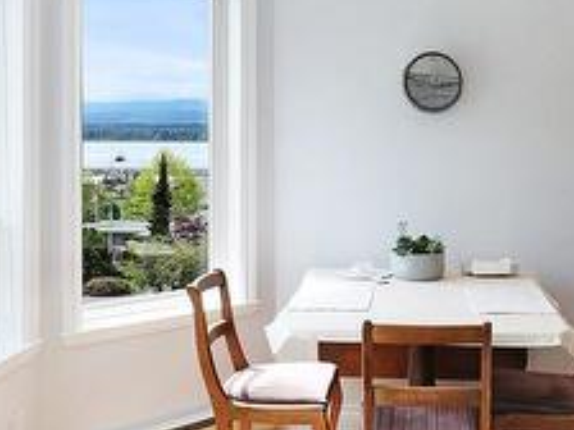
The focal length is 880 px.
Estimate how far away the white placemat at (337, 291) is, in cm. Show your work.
Edge pixels: (293, 293), (375, 293)
True span ≈ 32.4 cm
Span in the image = 375 − 293 = 82 px
Distance from the camera = focal length × true span ÷ span in the image = 880 × 32.4 ÷ 82 = 347.7 cm
